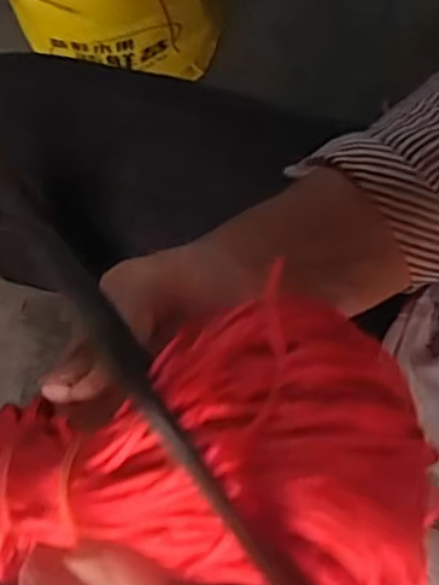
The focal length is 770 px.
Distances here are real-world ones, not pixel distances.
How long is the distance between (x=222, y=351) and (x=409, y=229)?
16.4 cm

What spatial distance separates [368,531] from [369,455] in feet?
0.060

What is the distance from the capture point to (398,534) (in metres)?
0.191

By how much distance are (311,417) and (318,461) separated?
0.011m

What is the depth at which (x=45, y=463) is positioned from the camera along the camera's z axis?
0.706 feet

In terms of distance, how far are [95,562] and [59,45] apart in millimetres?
687

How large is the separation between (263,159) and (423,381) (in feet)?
0.576

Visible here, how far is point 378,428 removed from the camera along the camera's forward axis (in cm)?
19.8

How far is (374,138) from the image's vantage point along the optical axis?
353 millimetres

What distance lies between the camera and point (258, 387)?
196 millimetres

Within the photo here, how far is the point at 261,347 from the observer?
20.6 centimetres

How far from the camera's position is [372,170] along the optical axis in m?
0.338

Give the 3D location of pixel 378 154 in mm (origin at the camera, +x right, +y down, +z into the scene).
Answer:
(71, -62, 342)

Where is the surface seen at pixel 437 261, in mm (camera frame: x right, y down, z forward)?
(99, -15, 351)

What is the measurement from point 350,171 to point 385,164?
0.016m

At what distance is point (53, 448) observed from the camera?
8.60 inches

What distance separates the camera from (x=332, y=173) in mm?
340

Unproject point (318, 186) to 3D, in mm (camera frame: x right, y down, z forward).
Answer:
(44, -47, 340)
